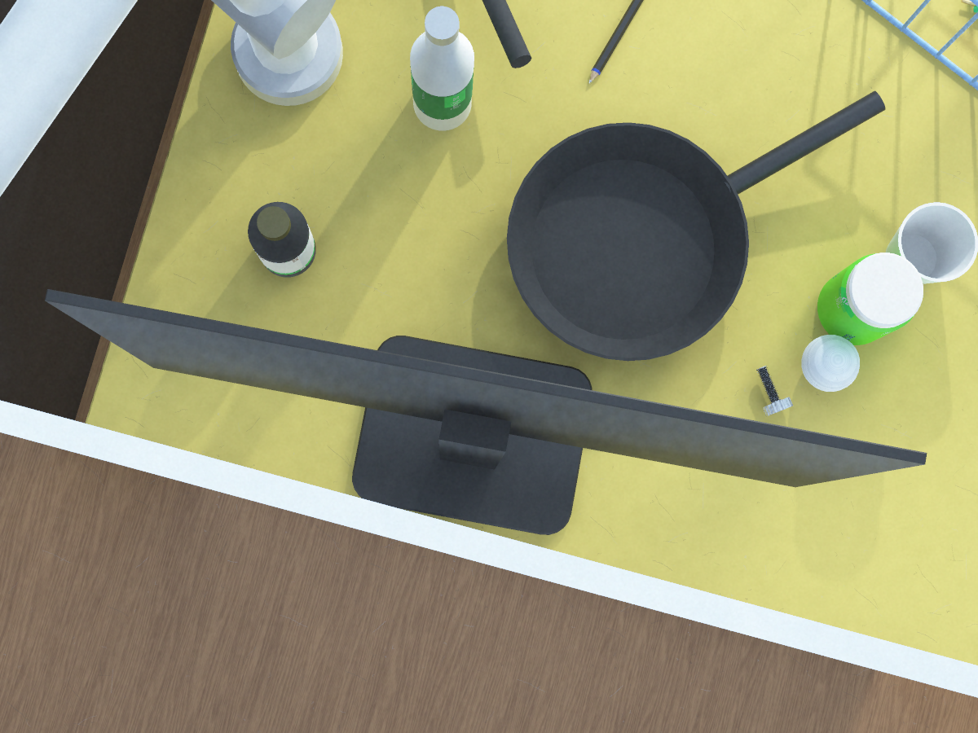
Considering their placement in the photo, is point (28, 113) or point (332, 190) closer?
point (28, 113)

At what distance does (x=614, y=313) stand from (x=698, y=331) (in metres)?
0.09

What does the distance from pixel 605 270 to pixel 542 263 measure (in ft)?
0.21

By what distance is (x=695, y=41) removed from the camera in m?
1.53

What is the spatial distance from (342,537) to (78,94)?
76.2 cm

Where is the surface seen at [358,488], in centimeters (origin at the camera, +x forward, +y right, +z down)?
(145.2, -12.9, 12.0)

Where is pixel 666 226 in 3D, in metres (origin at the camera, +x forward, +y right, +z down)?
(1.500, 0.180, -0.143)

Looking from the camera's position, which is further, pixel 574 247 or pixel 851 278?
pixel 574 247

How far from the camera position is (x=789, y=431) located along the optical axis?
0.97m

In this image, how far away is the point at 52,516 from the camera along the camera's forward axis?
2203 millimetres

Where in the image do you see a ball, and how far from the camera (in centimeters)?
(830, 362), 143.5 centimeters

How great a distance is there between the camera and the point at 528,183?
4.804ft

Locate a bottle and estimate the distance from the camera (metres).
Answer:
(442, 72), 1.350 metres

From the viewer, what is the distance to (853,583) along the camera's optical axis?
1.47m

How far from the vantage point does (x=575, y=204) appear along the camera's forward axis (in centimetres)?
150.0

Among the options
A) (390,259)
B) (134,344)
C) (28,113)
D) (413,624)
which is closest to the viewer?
(28,113)

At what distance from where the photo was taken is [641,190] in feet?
4.93

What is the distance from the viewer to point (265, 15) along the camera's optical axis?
1.30m

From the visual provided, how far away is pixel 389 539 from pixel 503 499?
0.79 metres
